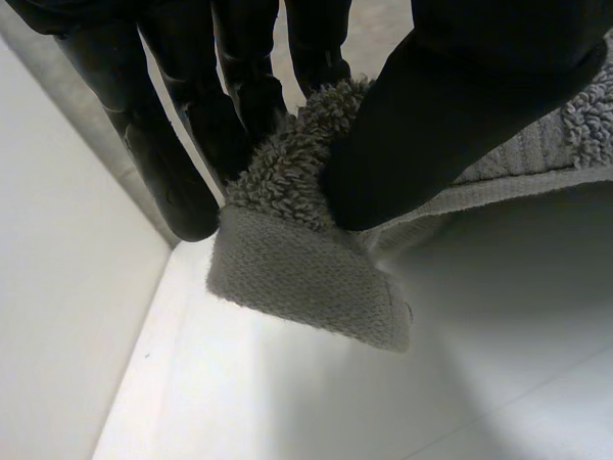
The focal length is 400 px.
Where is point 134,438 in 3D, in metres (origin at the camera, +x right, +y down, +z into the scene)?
(-0.126, 0.152, 0.289)

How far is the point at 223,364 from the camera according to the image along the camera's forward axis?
296 millimetres

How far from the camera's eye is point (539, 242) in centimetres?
22.8

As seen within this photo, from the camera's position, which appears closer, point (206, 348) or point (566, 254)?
point (566, 254)

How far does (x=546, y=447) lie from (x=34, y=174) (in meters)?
0.505

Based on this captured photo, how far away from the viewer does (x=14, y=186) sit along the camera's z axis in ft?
1.305

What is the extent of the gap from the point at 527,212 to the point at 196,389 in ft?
0.845

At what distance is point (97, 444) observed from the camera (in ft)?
1.027

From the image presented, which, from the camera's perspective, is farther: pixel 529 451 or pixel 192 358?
pixel 192 358

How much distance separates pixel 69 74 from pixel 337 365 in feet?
1.888

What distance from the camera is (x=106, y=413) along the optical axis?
0.339 m

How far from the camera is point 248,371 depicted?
27.2 centimetres

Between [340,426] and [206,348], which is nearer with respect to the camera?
[340,426]

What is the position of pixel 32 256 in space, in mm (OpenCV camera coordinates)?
(-255, 24, 367)

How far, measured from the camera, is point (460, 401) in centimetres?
17.4

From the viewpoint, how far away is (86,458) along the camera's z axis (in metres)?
0.298

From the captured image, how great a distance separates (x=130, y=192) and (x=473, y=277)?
559 mm
